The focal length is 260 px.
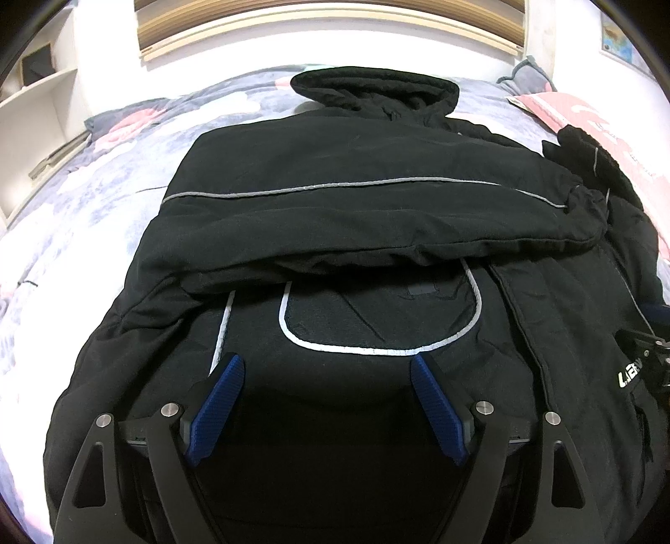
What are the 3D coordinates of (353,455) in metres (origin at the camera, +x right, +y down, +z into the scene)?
(0.009, 0.068, 0.086)

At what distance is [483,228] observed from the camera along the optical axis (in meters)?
0.121

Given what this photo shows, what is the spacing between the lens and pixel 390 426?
93 millimetres

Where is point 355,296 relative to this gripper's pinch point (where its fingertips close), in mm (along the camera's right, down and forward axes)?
(12, -29, -4)

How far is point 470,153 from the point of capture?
0.173 meters

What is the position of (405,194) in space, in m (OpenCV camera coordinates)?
(0.046, -0.056, 0.149)

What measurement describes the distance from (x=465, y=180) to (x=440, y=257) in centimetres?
8.8

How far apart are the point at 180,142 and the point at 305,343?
0.397 m

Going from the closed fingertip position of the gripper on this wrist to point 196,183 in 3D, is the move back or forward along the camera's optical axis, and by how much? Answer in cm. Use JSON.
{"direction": "forward", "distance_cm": 2.5}

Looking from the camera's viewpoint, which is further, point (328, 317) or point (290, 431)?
point (328, 317)

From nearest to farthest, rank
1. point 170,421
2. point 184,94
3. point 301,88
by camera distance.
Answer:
1. point 170,421
2. point 301,88
3. point 184,94

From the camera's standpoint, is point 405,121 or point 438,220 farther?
point 405,121

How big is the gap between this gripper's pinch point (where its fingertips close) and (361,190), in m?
0.097

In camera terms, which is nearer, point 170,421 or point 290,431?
point 170,421

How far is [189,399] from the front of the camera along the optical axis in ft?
0.233

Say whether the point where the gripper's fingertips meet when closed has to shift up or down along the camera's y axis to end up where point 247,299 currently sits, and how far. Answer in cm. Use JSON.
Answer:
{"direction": "up", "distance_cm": 2.7}

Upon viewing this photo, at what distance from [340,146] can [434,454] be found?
0.206m

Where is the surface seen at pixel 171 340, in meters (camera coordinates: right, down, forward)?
(-0.081, 0.028, 0.110)

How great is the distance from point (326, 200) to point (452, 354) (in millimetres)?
109

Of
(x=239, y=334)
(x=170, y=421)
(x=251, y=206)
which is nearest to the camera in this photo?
(x=170, y=421)

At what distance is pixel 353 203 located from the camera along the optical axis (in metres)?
0.144

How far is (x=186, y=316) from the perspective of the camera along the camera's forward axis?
0.392ft

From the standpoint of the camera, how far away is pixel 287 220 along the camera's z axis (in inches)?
4.53

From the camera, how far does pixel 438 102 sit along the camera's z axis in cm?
31.1

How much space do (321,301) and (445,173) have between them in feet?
0.432

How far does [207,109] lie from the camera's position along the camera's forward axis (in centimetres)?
42.5

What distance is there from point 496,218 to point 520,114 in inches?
29.14
